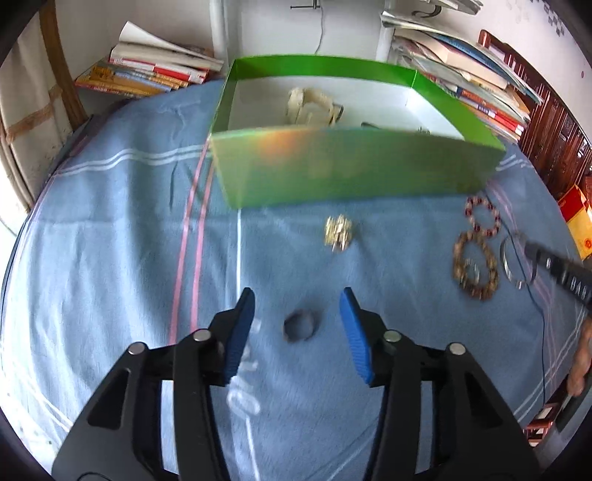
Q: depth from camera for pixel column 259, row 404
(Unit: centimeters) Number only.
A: 10.7
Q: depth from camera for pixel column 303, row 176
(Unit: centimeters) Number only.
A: 15.8
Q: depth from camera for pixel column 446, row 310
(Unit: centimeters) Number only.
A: 14.0
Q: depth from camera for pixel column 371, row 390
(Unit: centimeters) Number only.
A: 11.2
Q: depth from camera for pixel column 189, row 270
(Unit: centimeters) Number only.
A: 15.2
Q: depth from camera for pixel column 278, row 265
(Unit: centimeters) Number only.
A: 15.8
